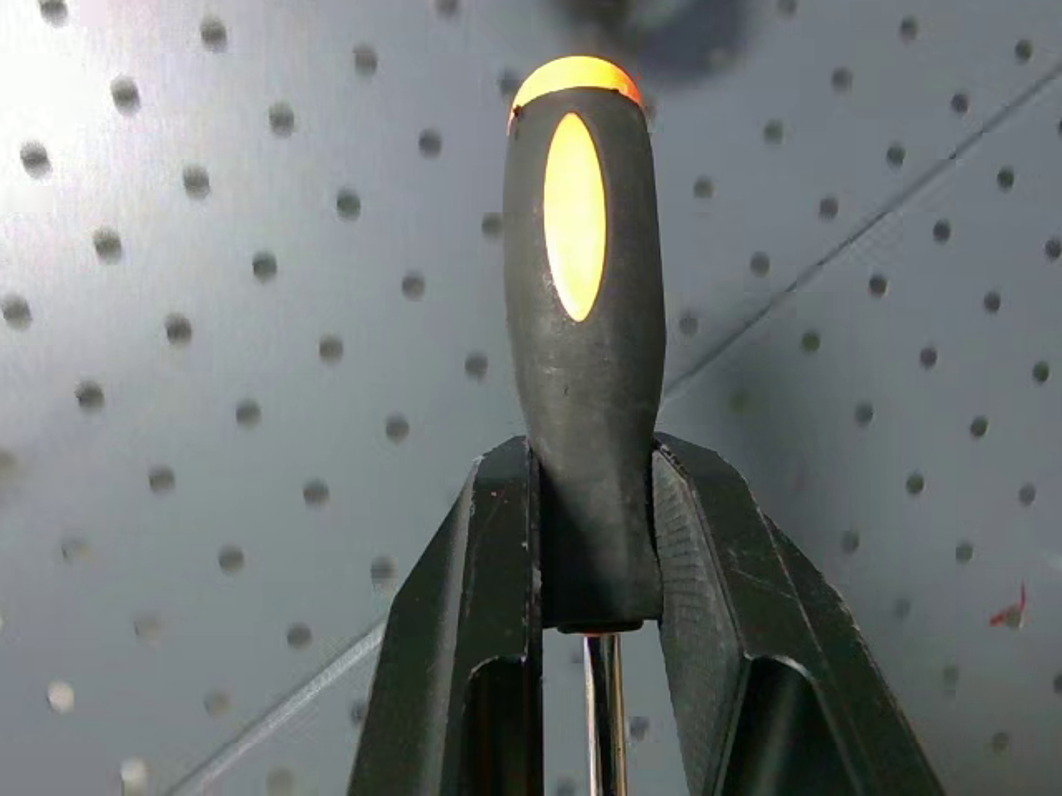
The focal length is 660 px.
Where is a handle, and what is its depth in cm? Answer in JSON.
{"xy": [584, 286], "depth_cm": 9.0}
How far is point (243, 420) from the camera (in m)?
0.18
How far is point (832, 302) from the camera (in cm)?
20.2
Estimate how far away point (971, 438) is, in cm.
21.0
